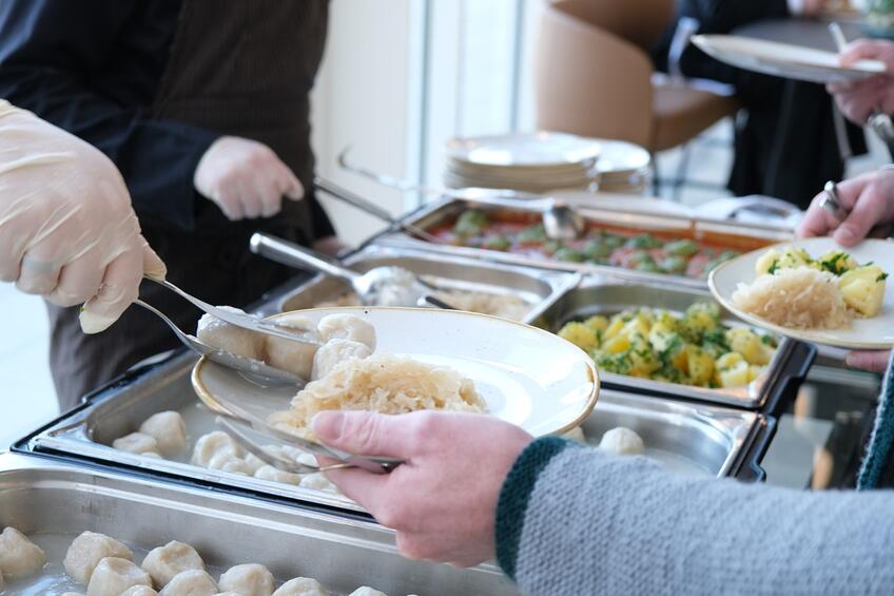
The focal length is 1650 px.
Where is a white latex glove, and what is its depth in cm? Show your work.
Position in the image: (245, 178)
Endpoints: (198, 162), (302, 197)
Size in pixels = √((302 − 198)² + (197 − 162)²) = 110 px
Physical size ≈ 9.8 cm
Distance from the camera = focal length × physical size / size in pixels = 1650 × 9.8 / 110 = 147.0 cm
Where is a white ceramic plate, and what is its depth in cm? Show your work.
Position in the image: (467, 348)
Endpoints: (201, 361), (597, 373)
Size in pixels = √((597 − 201)² + (373 − 361)²) = 396 px
Physical size ≈ 26.0 cm
Distance from the camera = focal length × physical size / size in pixels = 1650 × 26.0 / 396 = 108.3 cm
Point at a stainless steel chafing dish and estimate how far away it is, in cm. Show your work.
Position in the image: (173, 390)
Endpoints: (25, 438), (753, 433)
Size in pixels = √((753 − 25)² + (438 − 433)²) = 728 px
Physical size ≈ 57.2 cm
Distance from the camera = focal length × physical size / size in pixels = 1650 × 57.2 / 728 = 129.6 cm
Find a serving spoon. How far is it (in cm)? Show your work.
Position in the image: (356, 281)
Endpoints: (249, 243), (451, 308)
Size in pixels = √((451 − 249)² + (308 − 243)²) = 212 px
Physical size ≈ 19.4 cm
Distance from the camera = focal length × physical size / size in pixels = 1650 × 19.4 / 212 = 151.0 cm
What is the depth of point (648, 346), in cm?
144.2
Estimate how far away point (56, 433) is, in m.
1.212
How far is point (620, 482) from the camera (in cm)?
93.1
